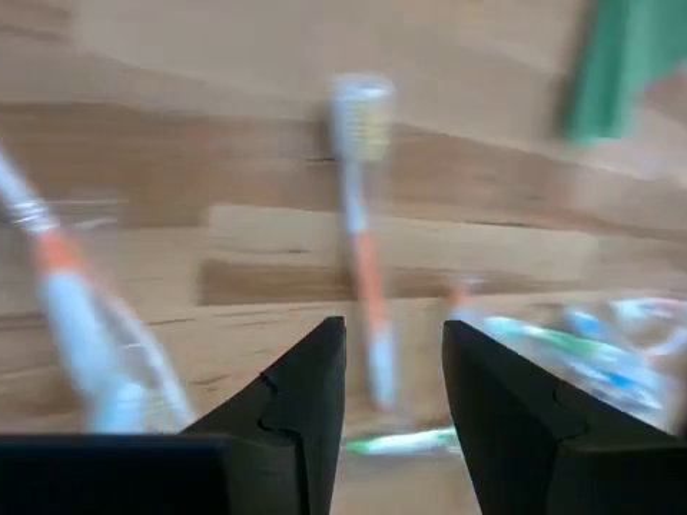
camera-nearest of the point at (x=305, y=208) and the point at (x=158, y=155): The point at (x=158, y=155).
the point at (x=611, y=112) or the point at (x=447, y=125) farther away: The point at (x=611, y=112).
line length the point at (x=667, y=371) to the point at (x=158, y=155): 21 inches.
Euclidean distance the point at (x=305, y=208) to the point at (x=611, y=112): 8 inches.
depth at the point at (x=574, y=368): 14 inches.
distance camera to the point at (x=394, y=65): 8 inches.
